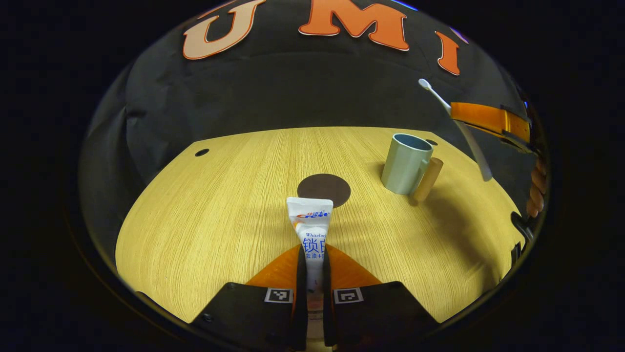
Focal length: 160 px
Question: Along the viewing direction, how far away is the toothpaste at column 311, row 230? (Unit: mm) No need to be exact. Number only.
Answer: 142

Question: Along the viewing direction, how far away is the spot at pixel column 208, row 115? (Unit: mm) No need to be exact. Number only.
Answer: 428

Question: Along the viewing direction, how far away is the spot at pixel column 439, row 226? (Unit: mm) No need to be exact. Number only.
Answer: 200

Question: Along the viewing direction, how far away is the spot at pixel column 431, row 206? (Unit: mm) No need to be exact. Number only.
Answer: 239

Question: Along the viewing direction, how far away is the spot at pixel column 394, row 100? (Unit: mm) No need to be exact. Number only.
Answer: 475

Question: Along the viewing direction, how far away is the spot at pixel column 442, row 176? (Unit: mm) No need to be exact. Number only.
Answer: 311

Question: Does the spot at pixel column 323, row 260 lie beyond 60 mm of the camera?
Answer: yes

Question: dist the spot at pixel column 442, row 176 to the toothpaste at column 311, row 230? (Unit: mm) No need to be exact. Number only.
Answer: 385

